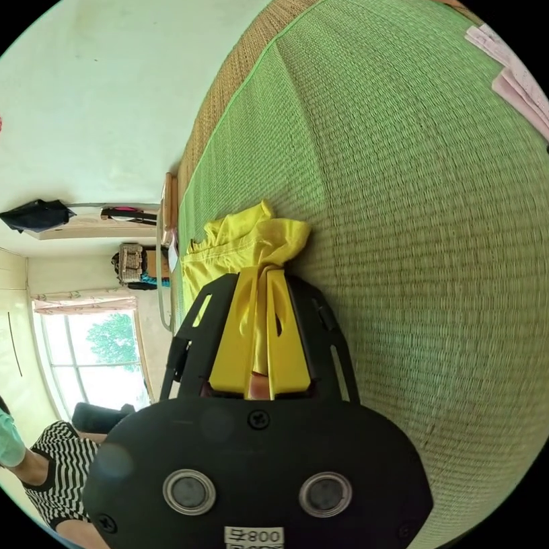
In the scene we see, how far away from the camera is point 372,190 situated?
112mm

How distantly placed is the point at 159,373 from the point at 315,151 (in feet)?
12.10

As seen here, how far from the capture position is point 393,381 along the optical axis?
0.334 feet

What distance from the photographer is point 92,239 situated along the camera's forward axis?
5.148ft

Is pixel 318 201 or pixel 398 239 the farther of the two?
pixel 318 201

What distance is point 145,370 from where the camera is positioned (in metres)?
2.53

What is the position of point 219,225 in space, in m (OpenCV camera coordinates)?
(-0.097, -0.087, 0.320)

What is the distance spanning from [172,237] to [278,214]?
873 mm

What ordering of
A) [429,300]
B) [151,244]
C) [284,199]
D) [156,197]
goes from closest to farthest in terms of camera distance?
1. [429,300]
2. [284,199]
3. [156,197]
4. [151,244]

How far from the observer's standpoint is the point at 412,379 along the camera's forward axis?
0.300 ft

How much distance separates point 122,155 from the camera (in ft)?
2.01

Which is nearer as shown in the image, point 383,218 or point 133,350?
point 383,218

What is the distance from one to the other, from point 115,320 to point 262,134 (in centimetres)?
360.0

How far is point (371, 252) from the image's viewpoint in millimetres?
118

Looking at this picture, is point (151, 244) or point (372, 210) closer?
point (372, 210)

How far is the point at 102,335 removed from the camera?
229.6cm

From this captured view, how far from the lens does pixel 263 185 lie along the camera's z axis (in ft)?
0.72

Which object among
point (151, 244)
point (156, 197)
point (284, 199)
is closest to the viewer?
point (284, 199)

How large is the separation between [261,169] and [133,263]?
2491 millimetres

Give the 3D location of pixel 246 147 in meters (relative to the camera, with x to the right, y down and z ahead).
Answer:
(-0.041, -0.199, 0.256)

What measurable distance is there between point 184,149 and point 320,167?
0.89 meters

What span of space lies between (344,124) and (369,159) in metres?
0.04

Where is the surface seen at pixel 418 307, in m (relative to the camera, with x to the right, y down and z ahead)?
(0.086, 0.019, 0.093)
